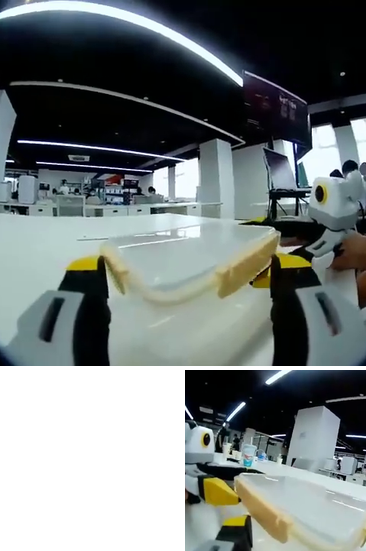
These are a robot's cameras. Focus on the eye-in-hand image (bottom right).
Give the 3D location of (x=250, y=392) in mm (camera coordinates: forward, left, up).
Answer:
(3598, 1015, 2268)

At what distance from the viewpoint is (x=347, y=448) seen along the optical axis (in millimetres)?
4453

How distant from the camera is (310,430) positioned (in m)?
3.30

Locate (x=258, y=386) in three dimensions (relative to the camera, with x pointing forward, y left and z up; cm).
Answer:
(318.9, 71.2, 224.1)

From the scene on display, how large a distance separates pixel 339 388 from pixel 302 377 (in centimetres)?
96.9

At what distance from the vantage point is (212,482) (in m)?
0.12

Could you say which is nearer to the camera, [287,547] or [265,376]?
[287,547]

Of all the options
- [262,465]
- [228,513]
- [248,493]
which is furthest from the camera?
[262,465]

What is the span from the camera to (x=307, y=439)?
10.968 ft

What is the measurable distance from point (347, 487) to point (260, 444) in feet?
17.98

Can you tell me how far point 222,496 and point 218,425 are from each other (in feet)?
22.34

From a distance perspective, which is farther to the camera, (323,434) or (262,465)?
(323,434)

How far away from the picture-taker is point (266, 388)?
3.22 m

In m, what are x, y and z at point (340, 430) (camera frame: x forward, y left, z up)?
(4.334, -2.623, 1.325)

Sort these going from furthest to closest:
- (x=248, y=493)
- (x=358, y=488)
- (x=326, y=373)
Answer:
(x=326, y=373)
(x=358, y=488)
(x=248, y=493)

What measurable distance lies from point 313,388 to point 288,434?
2.09m

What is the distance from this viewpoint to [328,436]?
331.9 cm

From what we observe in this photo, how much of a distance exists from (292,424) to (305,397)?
143.5 centimetres

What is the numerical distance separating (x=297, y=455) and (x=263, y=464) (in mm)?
2451

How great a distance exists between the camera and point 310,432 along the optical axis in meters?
3.31

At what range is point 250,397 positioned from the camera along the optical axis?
12.914 feet

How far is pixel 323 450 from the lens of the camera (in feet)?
10.60

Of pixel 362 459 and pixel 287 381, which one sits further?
pixel 362 459
